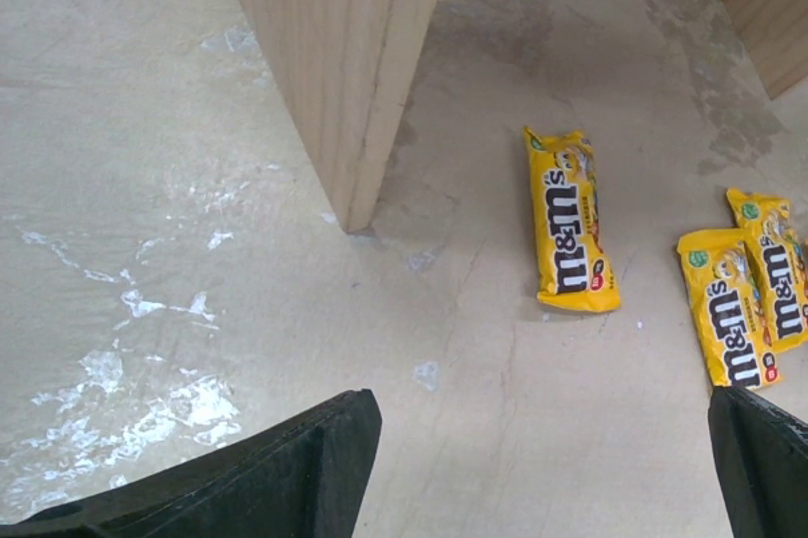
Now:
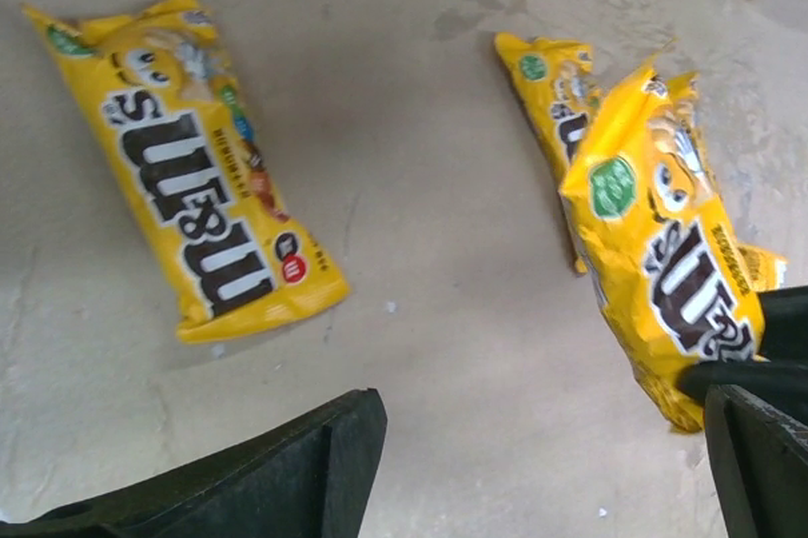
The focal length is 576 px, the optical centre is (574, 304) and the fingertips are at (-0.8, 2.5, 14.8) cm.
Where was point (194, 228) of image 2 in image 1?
[561, 243]
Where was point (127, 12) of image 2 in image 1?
[557, 135]
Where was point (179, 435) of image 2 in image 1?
[516, 357]
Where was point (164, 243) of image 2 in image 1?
[548, 247]
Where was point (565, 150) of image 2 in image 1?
[766, 267]
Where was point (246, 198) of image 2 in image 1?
[588, 234]
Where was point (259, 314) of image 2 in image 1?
[575, 301]
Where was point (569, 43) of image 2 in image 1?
[775, 197]
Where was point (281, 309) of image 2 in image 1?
[584, 303]
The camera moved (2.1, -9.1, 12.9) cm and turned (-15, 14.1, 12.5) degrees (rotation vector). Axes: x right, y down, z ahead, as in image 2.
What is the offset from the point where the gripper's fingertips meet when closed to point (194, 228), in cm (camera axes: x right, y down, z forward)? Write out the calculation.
In image 1: (561, 243)
Lens distortion: small
With the camera's turn undone = (561, 243) rotated by (15, -14.1, -12.5) degrees = (378, 98)
Shift in x = 378 - 194 = 184 px
Pixels from centre = 378 - 574 = -196 px
Depth = (focal length * move right - pixels from centre * move ahead) / shift = (576 * 2.1 - (-196) * 12.9) / 184 = (1209.6 - (-2528.4)) / 184 = 3738 / 184 = 20.3 cm
Right of the camera ≈ -13.6 cm
Down from the camera ≈ -2.7 cm
Offset = (right, down, depth) - fingertips = (-13.6, -2.7, 20.3) - (-0.8, 2.5, 14.8) = (-12.8, -5.2, 5.5) cm
Between the fingers? no
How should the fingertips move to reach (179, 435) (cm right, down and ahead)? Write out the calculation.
In image 1: (516, 357)
Lens distortion: small
With the camera's turn undone = (516, 357) rotated by (15, -14.1, -12.5) degrees = (362, 233)
Shift in y = 233 - 435 = -202 px
Pixels from centre = 233 - 304 = -71 px
Depth = (focal length * move down - pixels from centre * move ahead) / shift = (576 * (-9.1) - (-71) * 12.9) / (-202) = (-5241.6 - (-915.9)) / (-202) = -4325.7 / (-202) = 21.4 cm
Right of the camera ≈ -14.9 cm
Down from the camera ≈ 4.9 cm
Offset = (right, down, depth) - fingertips = (-14.9, 4.9, 21.4) - (-0.8, 2.5, 14.8) = (-14.1, 2.4, 6.6) cm
Between the fingers? no
